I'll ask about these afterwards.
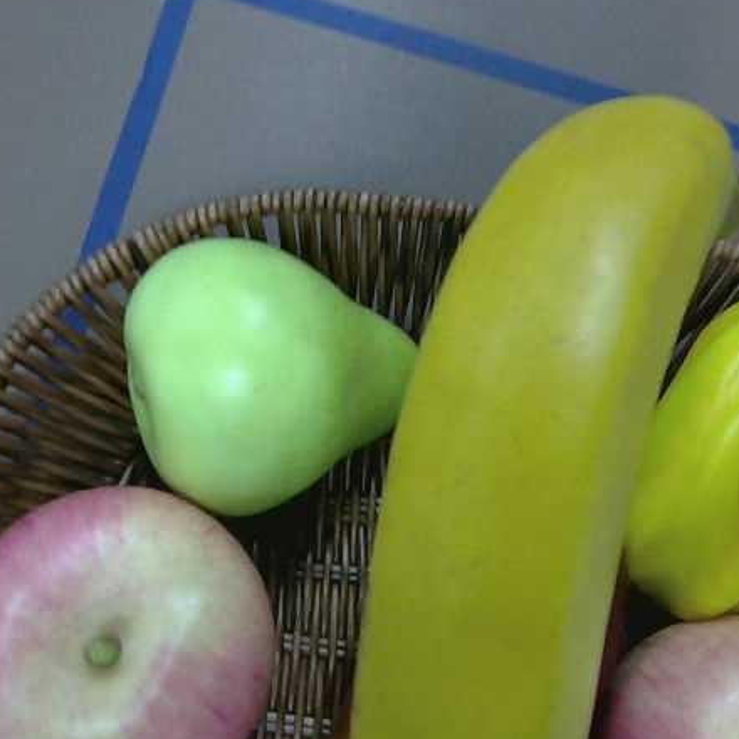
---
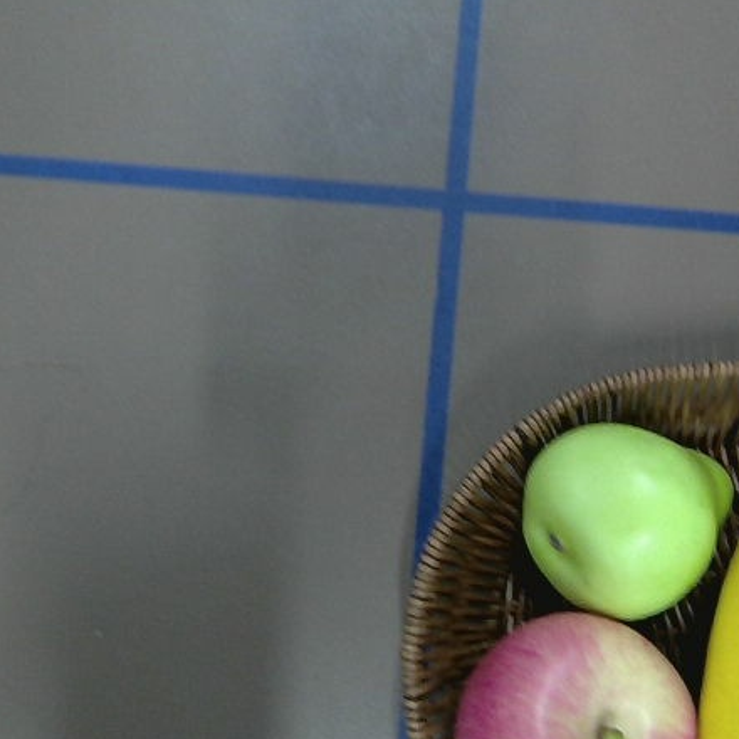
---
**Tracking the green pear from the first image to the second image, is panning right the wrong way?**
No.

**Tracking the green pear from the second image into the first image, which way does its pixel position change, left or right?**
Left.

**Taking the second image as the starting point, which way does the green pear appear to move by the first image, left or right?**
Left.

